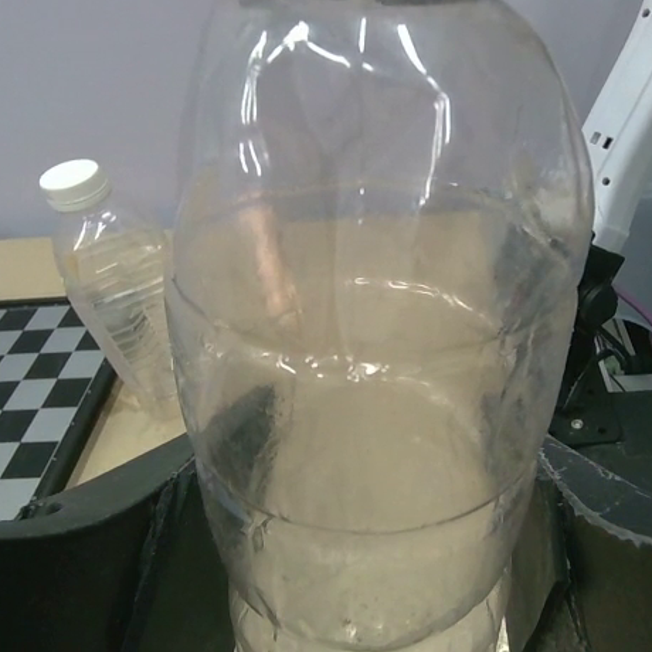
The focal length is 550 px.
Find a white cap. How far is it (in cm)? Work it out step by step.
Position in the image: (75, 184)
Edges: (47, 199), (102, 171)
Apparent size = √((102 − 47)² + (199 − 171)²) = 62 px
True size ≈ 3.9 cm
Distance = focal length × true size ÷ apparent size = 550 × 3.9 ÷ 62 = 34.6 cm
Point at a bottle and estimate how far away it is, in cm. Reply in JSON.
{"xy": [109, 250], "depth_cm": 38.4}
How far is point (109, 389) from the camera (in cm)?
52.3
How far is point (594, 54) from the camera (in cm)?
61.4
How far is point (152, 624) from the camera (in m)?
0.082
